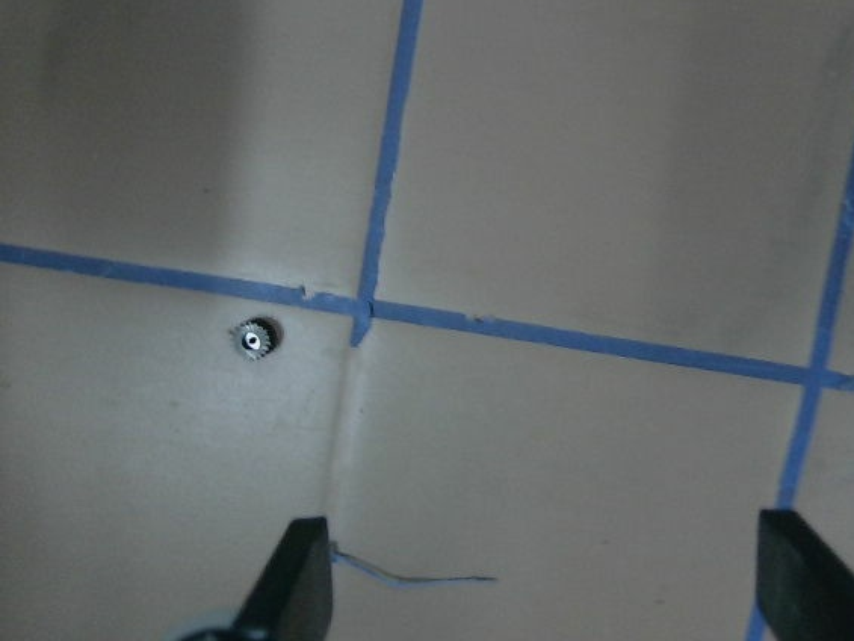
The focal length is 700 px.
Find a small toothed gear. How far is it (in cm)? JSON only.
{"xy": [257, 337], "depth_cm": 38.1}
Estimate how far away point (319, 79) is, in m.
0.37
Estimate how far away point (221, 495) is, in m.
0.39
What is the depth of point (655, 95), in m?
0.37
